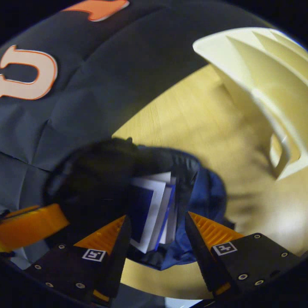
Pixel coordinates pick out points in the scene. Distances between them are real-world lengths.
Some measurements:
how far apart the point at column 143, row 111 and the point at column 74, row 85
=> 0.30 metres
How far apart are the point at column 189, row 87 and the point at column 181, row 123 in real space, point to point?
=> 0.17 metres
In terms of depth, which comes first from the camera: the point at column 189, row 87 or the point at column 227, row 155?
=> The point at column 227, row 155
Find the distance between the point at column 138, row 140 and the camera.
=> 0.49 metres
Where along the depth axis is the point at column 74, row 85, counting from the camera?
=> 0.35 metres
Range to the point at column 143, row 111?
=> 0.55 metres
